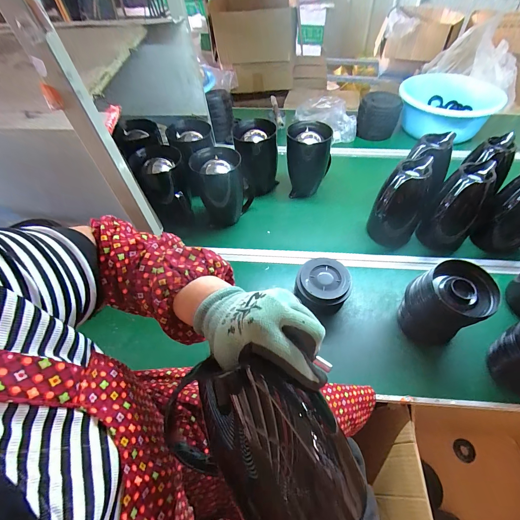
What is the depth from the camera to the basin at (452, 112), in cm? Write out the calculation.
Edge pixels: (398, 89), (507, 102)
Real size across the line of sight ~ 43.5 cm
Size in the image = sqrt((507 - 398)**2 + (102 - 89)**2) = 110 px
Focal length ~ 270 px
Distance = focal length * real size / size in the image = 270 * 43.5 / 110 = 106.8 cm
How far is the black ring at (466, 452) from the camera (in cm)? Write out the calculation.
Edge pixels: (464, 438), (464, 463)
Real size across the line of sight ~ 7.2 cm
Size in the image = 463 - 438 = 25 px
Distance = focal length * real size / size in the image = 270 * 7.2 / 25 = 77.8 cm
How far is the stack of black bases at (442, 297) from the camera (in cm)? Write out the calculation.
Edge pixels: (401, 329), (490, 275)
Real size across the line of sight ~ 21.6 cm
Size in the image = sqrt((490 - 401)**2 + (329 - 275)**2) = 104 px
Distance = focal length * real size / size in the image = 270 * 21.6 / 104 = 56.1 cm
